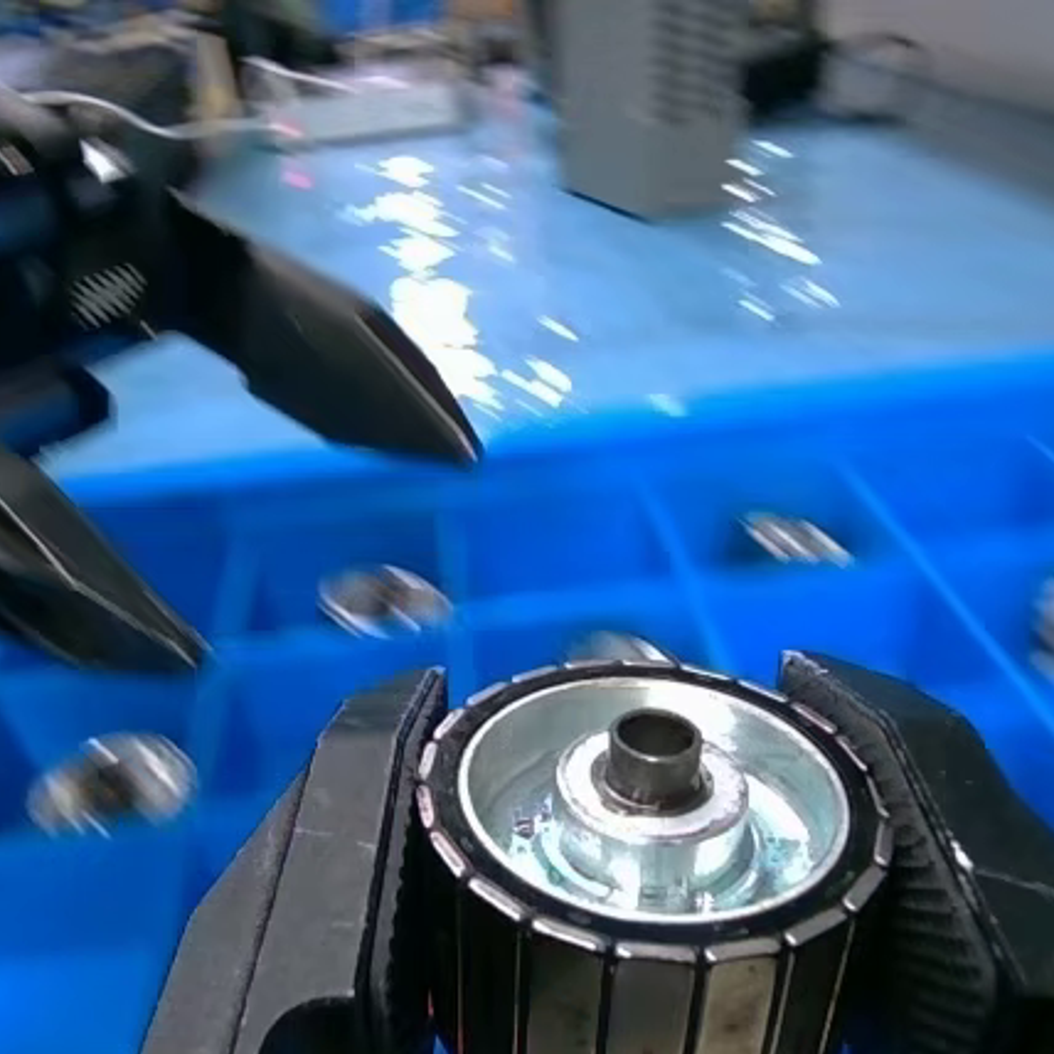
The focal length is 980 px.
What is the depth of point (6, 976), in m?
0.178
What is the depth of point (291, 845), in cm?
6.9
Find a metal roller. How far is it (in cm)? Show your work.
Position in the image: (656, 836)
Endpoints: (431, 849), (846, 968)
Apparent size = √((846 − 431)² + (968 − 849)²) = 432 px
Physical size ≈ 3.1 cm
Distance from the camera = focal length × physical size ÷ apparent size = 980 × 3.1 ÷ 432 = 7.0 cm
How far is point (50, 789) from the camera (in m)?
0.195
